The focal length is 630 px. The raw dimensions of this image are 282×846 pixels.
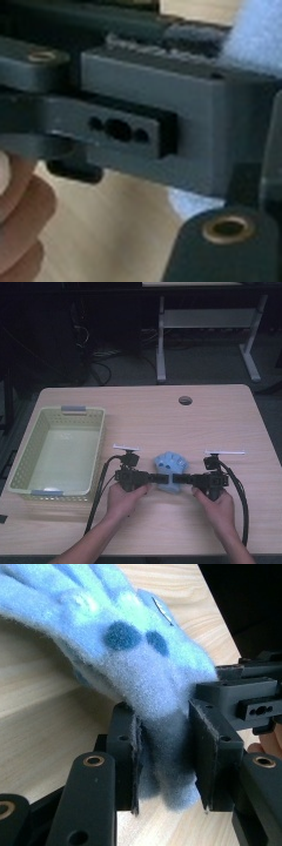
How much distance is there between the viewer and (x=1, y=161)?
0.157 metres

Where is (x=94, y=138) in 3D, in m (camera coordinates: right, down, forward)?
(-0.008, -0.001, 0.134)

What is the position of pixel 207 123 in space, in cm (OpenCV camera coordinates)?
(1.3, -0.3, 12.2)

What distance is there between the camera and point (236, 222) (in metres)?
0.070

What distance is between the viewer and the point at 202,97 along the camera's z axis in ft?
0.397

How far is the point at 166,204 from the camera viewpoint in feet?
0.758

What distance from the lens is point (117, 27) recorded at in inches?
6.57

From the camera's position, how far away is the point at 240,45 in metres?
0.118

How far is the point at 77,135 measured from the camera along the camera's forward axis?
0.442 feet

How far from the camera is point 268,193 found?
0.071 meters

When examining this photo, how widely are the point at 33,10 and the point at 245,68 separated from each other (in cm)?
8.2

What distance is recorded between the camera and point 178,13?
0.874 feet

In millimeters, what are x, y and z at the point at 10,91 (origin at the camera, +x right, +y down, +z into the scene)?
(-25, -10, 139)
